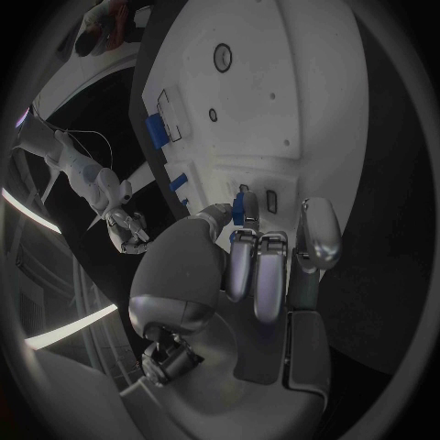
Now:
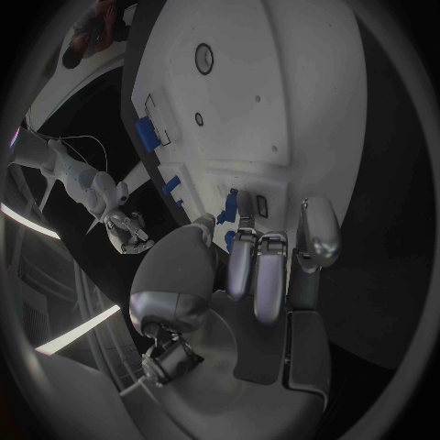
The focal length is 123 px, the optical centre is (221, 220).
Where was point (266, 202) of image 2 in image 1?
[276, 197]
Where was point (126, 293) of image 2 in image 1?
[125, 294]
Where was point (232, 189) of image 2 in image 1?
[242, 185]
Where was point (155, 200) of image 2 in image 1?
[158, 202]
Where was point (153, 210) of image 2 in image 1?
[155, 211]
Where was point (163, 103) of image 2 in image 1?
[176, 99]
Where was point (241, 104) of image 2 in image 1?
[256, 100]
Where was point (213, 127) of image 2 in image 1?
[226, 123]
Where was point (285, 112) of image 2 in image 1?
[297, 109]
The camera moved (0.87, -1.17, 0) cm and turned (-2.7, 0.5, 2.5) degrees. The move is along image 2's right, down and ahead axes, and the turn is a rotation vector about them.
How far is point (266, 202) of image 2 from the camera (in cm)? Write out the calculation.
Match in image 1: (276, 197)
Lens distortion: small
Without the rotation = (276, 197) rotated by (2.7, -0.5, -2.5) degrees = (274, 189)
Shift in y = 189 − 202 = -13 px
Pixels from centre = 189 − 220 = -31 px
Depth = (focal length × move down − pixels from centre × move ahead) / shift = (123 × (-1.17) − (-31) × 0) / (-13) = (-143.91 − 0) / (-13) = -143.91 / (-13) = 11.1 cm
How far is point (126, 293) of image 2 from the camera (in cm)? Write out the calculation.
Match in image 1: (125, 294)
Lens distortion: too large to triangulate
Depth by eye ≈ 113.4 cm
